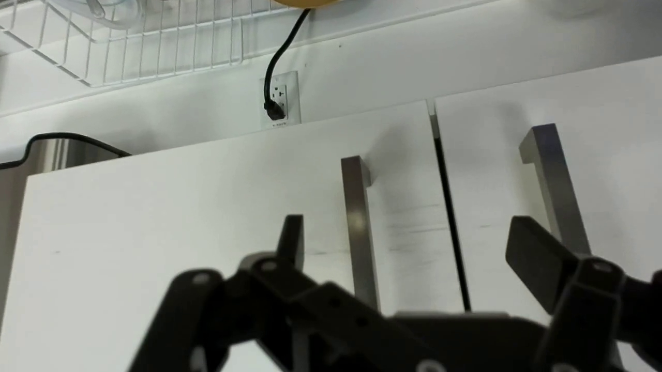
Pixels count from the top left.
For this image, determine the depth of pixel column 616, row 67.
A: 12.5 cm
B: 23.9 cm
B
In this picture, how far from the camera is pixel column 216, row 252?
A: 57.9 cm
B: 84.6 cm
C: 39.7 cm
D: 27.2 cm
D
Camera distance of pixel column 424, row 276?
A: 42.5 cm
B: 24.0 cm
B
